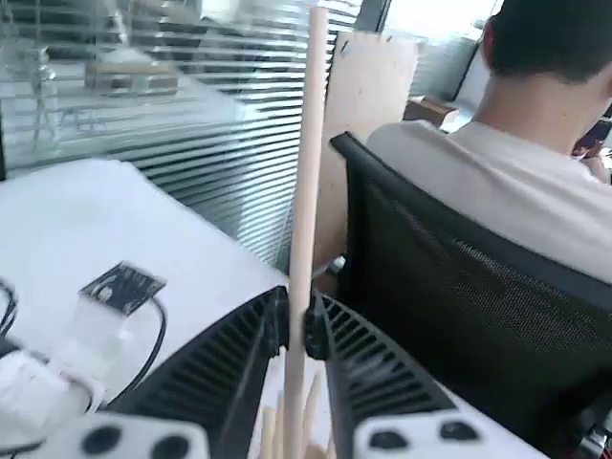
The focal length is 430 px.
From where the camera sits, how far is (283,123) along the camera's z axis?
108.0cm

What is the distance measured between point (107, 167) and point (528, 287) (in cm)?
58.7

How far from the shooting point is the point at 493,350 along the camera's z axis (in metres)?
0.51

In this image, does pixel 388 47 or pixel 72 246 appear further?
pixel 388 47

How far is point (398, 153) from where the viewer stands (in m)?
0.56

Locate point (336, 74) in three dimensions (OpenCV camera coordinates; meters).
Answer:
(0.046, -0.363, 1.007)

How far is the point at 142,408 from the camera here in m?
0.08

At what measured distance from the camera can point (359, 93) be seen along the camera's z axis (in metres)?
1.09

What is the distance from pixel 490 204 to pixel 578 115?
14.8 cm

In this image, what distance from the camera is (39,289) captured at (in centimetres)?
43.4

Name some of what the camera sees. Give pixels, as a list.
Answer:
- single chopstick [308, 172]

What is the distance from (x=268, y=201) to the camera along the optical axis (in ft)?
3.80

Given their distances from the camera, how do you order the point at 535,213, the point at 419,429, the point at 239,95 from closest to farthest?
the point at 419,429, the point at 535,213, the point at 239,95

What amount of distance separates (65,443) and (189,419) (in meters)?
0.02

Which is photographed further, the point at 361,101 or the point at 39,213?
the point at 361,101

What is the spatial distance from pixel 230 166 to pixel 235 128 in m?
0.09

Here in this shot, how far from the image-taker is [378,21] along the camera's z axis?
1.18 m

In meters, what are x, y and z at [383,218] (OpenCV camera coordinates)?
(0.088, -0.015, 0.556)
